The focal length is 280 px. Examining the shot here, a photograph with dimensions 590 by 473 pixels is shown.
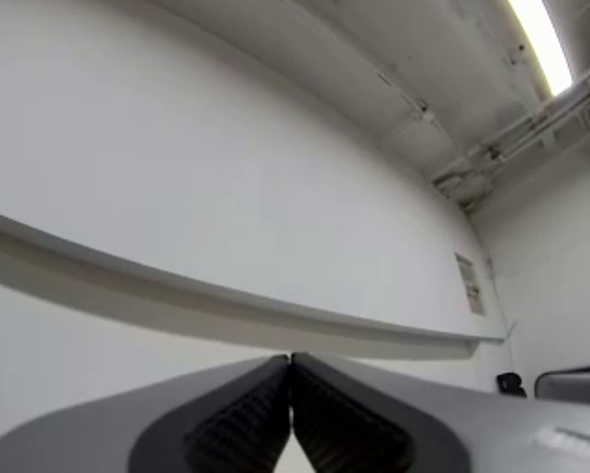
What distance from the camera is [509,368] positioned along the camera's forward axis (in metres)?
2.351

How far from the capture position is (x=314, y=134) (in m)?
1.707

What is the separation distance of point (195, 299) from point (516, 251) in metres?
3.369

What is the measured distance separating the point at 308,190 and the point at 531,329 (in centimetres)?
283.2

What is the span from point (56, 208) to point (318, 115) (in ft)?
5.481

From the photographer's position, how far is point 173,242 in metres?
0.854

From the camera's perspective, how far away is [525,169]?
2.768 m

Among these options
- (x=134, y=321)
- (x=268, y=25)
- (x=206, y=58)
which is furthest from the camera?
(x=268, y=25)

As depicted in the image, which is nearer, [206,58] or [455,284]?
[206,58]

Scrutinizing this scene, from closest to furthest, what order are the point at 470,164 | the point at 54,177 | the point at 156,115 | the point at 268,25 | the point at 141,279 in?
the point at 54,177
the point at 141,279
the point at 156,115
the point at 268,25
the point at 470,164

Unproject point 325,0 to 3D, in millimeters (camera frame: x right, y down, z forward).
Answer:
(226, -1597, 1540)

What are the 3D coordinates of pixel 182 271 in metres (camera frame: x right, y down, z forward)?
(-0.351, 0.113, 0.833)

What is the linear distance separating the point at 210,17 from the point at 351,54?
0.957 m

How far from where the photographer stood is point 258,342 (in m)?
1.074

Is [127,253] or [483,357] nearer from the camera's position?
[127,253]

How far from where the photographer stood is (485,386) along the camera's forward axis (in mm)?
2015

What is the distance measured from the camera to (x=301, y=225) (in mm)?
1266

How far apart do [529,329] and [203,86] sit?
3563 mm

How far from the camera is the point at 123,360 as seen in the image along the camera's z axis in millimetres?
750

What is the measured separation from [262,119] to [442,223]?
1956 millimetres

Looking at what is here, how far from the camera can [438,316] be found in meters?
1.716

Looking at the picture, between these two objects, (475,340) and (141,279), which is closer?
(141,279)

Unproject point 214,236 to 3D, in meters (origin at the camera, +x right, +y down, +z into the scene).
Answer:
(-0.285, 0.001, 0.960)
